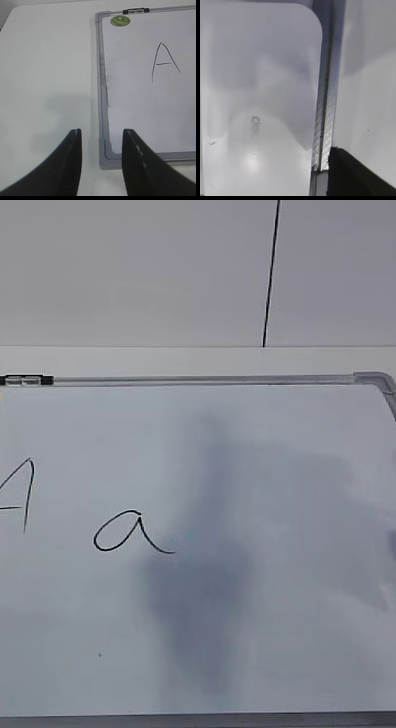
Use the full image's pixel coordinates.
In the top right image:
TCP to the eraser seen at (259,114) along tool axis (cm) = 3.6
